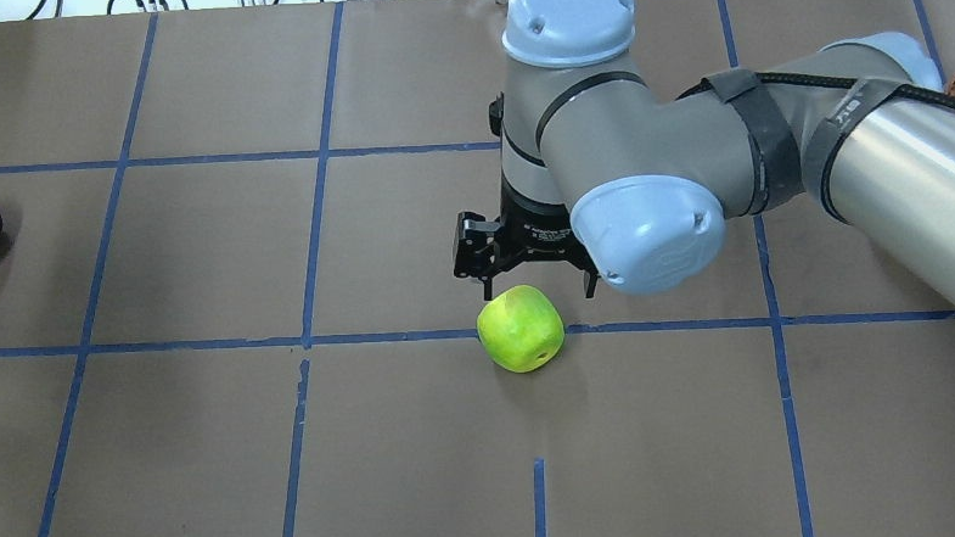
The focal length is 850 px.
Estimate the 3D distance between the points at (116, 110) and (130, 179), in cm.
11.3
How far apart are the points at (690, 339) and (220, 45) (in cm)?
70.2
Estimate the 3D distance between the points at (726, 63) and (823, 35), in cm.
12.7
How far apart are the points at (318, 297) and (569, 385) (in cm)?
28.8
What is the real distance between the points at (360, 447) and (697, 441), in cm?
33.1
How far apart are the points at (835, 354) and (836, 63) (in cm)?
44.0
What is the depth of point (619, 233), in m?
0.45
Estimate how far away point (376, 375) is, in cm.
87.2
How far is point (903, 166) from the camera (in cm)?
40.9
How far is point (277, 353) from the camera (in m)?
0.90
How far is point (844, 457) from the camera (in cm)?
81.4
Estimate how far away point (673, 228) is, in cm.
44.5
